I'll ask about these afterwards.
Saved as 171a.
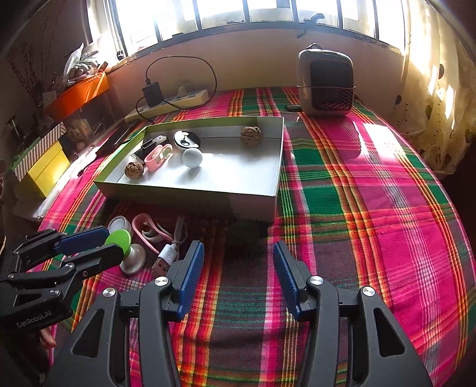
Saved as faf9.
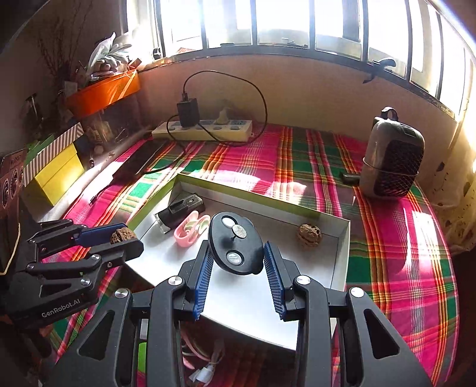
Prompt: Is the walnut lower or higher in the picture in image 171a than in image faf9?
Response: Higher.

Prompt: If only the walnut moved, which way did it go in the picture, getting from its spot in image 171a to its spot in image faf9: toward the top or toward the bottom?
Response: Toward the bottom.

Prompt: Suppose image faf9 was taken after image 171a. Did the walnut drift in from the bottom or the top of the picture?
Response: The top.

